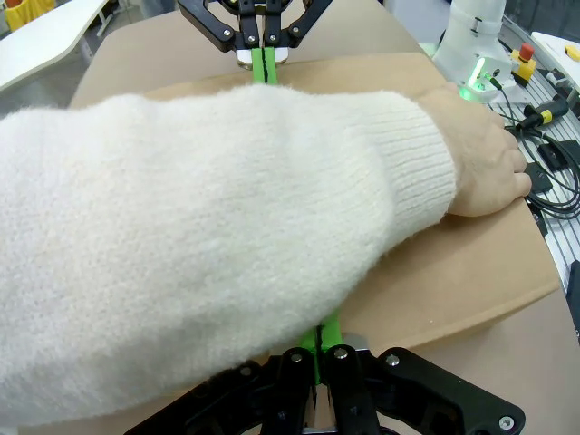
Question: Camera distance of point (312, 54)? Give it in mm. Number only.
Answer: 459

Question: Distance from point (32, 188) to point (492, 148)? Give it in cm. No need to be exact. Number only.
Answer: 23

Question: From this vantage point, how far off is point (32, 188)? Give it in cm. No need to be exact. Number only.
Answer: 7

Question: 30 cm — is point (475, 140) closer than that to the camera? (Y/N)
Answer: Y

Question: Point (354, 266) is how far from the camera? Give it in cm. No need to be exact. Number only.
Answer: 10

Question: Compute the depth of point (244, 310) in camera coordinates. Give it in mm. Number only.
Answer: 91

